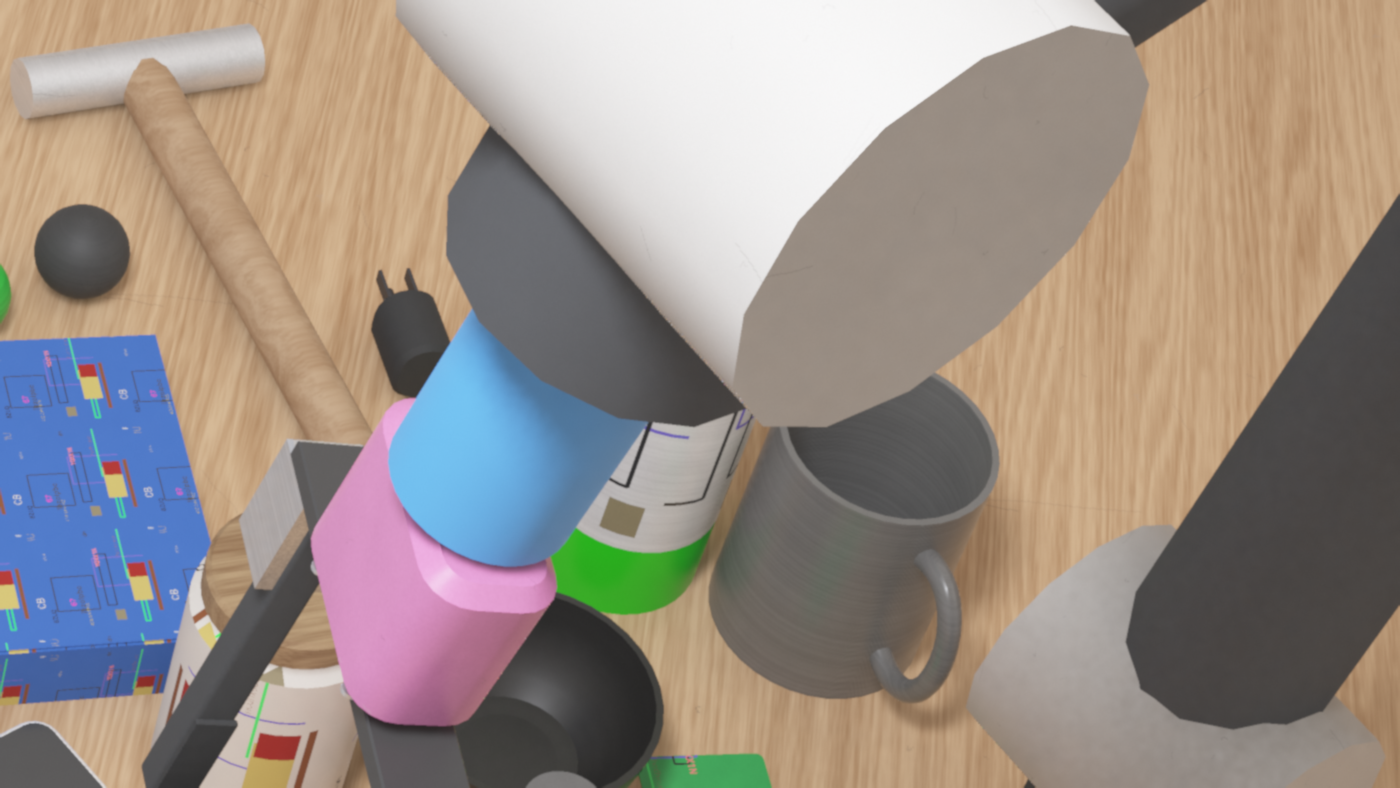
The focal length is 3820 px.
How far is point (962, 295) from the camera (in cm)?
74.7
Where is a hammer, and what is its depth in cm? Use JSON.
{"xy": [204, 192], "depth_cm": 163.3}
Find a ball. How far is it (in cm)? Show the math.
Location: (82, 251)
Edge pixels: (34, 251), (129, 251)
Size in the image = 129 - 34 = 95 px
Real size ~ 3.9 cm
Distance = focal length * real size / size in the image = 3820 * 3.9 / 95 = 156.8 cm
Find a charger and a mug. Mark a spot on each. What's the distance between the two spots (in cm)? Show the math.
Charger: pixel (408, 335), depth ~ 159.6 cm
Mug: pixel (848, 565), depth ~ 150.2 cm
Difference in the image plane ~ 20.2 cm
Depth difference = 159.6 - 150.2 = 9.4 cm
Distance = sqrt(difference in the image plane**2 + depth difference**2) = sqrt(20.2**2 + 9.4**2) = 22.3 cm
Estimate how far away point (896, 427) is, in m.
1.568
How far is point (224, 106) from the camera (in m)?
1.707
